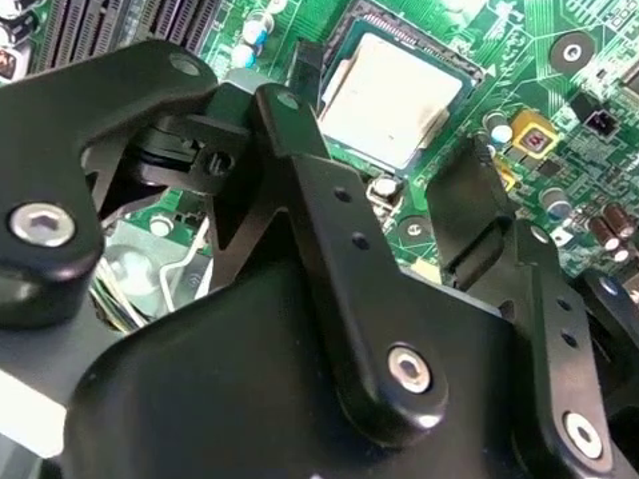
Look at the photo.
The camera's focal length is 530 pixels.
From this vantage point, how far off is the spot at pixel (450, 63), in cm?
14.0 centimetres.
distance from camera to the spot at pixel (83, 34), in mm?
138 millimetres.
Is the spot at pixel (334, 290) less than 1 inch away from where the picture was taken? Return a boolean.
False
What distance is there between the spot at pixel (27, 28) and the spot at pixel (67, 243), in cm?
10.4 centimetres.
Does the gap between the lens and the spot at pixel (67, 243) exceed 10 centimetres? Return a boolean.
False
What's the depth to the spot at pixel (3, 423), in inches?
2.6 inches.
